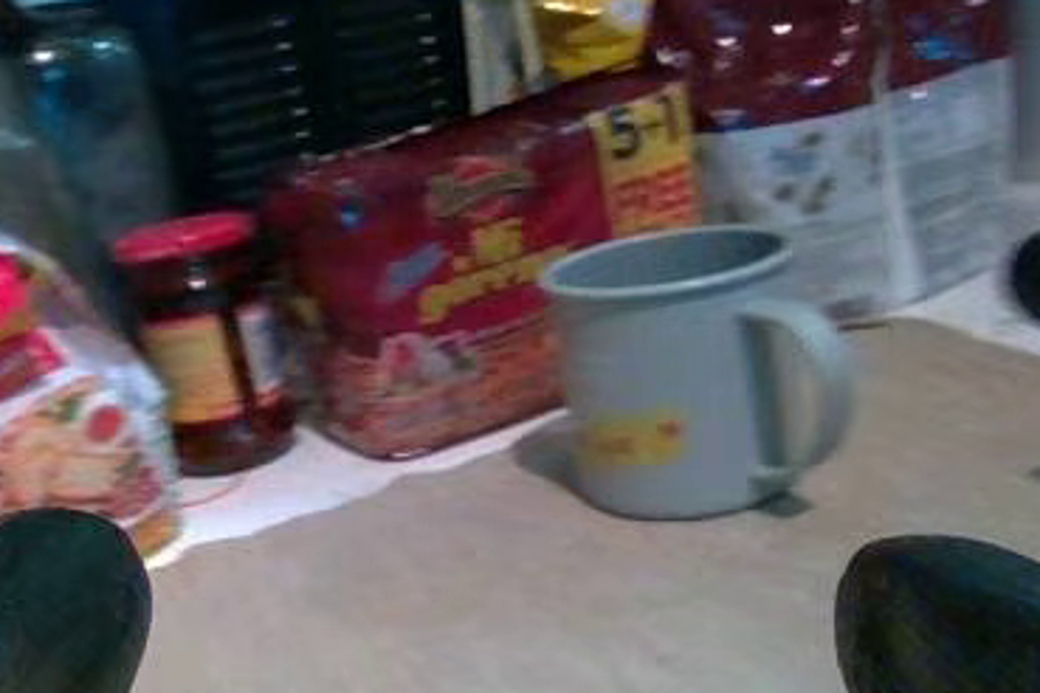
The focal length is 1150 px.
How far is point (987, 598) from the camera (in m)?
0.08
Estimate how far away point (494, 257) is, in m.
0.47
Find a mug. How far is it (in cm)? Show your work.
Location: (680, 370)
Opposite edges: (569, 391), (850, 351)
Apparent span = sqrt((850 - 569)^2 + (391 - 351)^2) = 284 px
Physical span: about 9.0 cm
Distance from the camera = focal length * physical span / apparent span = 1150 * 9.0 / 284 = 36.4 cm
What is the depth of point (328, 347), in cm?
48.8
